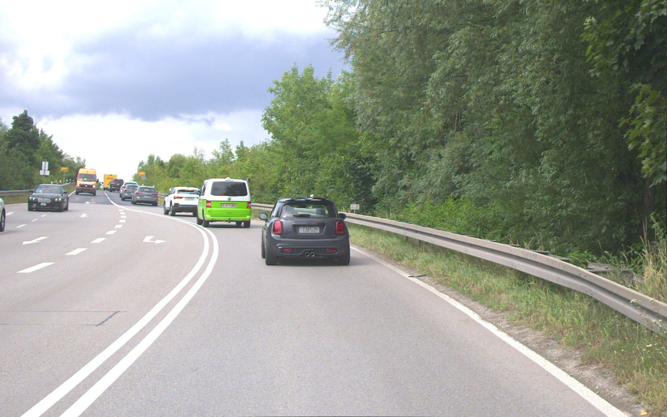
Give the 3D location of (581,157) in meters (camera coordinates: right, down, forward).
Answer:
(4.42, -0.81, 21.04)

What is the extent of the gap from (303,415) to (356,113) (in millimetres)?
46233

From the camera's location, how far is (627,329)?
10.8m

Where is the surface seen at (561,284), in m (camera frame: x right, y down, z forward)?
(2.70, 0.93, 13.95)

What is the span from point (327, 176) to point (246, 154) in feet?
66.2

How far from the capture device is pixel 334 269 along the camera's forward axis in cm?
2371

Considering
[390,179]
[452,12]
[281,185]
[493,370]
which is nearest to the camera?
[493,370]

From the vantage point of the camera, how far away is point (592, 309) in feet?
41.8

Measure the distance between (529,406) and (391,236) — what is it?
24718 millimetres

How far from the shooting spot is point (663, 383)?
8421 mm

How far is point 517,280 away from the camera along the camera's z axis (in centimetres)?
1718

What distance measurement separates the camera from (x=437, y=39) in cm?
2648

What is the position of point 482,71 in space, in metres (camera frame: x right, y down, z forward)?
(2.85, -2.48, 22.41)

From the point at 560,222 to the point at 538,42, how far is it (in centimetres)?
342

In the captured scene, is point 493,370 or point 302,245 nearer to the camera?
point 493,370

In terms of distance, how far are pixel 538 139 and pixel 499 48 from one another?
74.7 inches

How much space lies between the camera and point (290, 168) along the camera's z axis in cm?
6670

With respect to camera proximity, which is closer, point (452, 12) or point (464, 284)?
point (464, 284)

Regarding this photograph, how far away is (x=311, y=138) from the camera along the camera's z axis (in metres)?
58.2

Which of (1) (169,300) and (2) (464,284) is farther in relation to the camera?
(2) (464,284)

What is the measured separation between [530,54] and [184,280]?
7.46 meters

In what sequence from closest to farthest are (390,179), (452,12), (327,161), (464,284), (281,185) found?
(464,284) → (452,12) → (390,179) → (327,161) → (281,185)

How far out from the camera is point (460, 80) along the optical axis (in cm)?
2217
